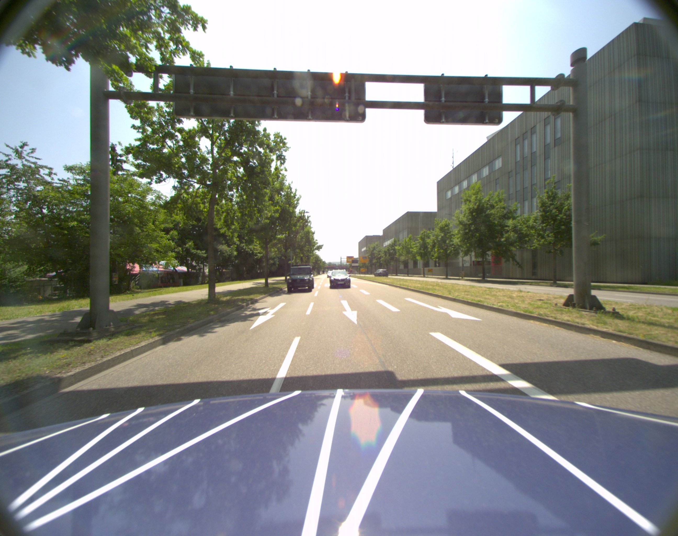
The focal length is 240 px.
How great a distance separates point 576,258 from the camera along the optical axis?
638 cm

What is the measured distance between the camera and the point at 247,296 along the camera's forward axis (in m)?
14.4

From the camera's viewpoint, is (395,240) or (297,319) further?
(395,240)

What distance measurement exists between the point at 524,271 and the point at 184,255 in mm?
44033

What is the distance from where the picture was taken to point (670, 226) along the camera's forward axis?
21307 mm

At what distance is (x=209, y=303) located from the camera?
1120 centimetres

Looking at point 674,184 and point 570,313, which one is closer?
point 570,313

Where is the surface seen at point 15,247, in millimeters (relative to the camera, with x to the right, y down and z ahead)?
(-19757, -1378, 14486)

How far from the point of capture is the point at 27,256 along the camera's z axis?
14.6 metres

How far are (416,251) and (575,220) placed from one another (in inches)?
1890

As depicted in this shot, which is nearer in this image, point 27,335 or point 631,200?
point 27,335

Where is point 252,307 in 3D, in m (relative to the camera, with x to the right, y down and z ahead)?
(-4.09, 1.73, 11.04)

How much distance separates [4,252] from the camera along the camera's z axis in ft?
41.3

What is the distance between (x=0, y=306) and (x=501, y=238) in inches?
1730

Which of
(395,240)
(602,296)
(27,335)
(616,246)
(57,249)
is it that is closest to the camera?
(27,335)

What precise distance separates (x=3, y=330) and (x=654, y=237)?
4027 cm

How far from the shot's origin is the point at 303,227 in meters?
31.0

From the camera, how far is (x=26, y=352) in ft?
16.2

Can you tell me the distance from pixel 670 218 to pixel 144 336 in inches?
1498

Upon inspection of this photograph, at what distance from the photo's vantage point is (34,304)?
43.6ft

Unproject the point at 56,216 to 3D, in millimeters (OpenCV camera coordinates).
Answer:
(-19000, -3640, 15940)

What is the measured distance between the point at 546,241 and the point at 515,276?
14.1 metres

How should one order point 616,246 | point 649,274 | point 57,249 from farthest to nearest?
point 616,246
point 649,274
point 57,249
